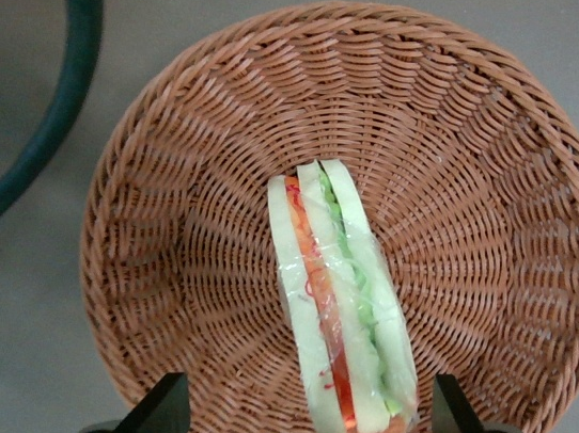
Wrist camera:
| L/R offset from the gripper to the triangular white-bread sandwich at pixel (347, 322) (mm; positive means right) | 14 |
| the round shallow wicker basket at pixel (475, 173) height off gripper centerline, wrist view (mm; positive means up) | 82 |
| the round shallow wicker basket horizontal side vs hand | right |
| fingertip approach distance the triangular white-bread sandwich at pixel (347, 322) (mm) | 20 |
| jaw tips to the round shallow wicker basket forward along the gripper's axis (mm) | 107 |
